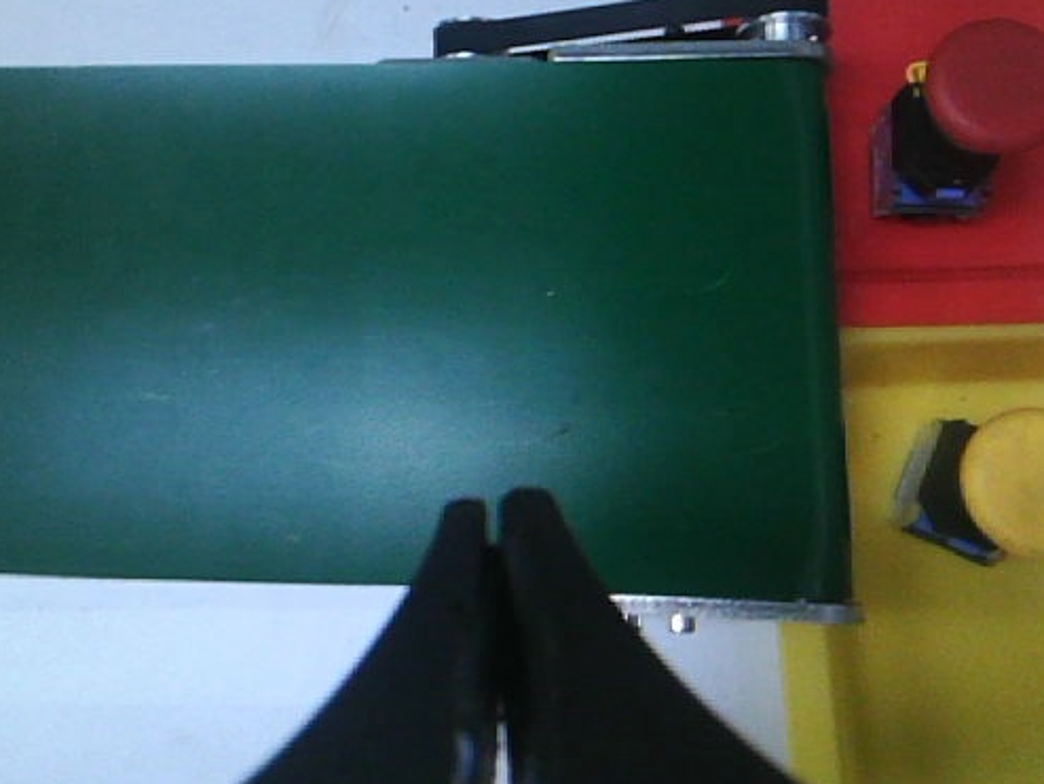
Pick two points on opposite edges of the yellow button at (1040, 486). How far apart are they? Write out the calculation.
Real size ~ 3.6 cm
Endpoints: (1040, 408), (1040, 556)
Size in the image = 556 - 408 = 148 px
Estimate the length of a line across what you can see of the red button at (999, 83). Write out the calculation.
Real size ~ 3.7 cm
Endpoints: (999, 20), (999, 153)
Size in the image = 153 - 20 = 133 px
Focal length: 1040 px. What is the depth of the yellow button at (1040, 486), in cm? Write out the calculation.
Depth = focal length * real size / size in the image = 1040 * 3.6 / 148 = 25.3 cm
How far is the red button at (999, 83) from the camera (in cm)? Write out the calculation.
Depth = focal length * real size / size in the image = 1040 * 3.7 / 133 = 28.9 cm
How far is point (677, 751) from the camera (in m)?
0.068
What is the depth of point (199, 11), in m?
0.392
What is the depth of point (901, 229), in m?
0.353
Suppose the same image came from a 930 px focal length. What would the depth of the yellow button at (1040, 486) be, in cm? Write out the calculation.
Depth = focal length * real size / size in the image = 930 * 3.6 / 148 = 22.6 cm
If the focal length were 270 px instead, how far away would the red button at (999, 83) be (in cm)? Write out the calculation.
Depth = focal length * real size / size in the image = 270 * 3.7 / 133 = 7.5 cm
